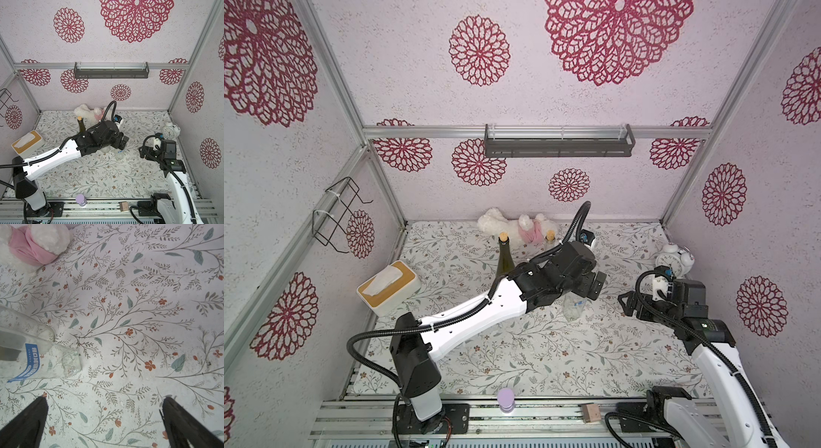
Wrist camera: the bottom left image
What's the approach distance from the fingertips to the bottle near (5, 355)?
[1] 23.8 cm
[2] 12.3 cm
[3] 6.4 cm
3

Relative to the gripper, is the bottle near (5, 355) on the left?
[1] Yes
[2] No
1

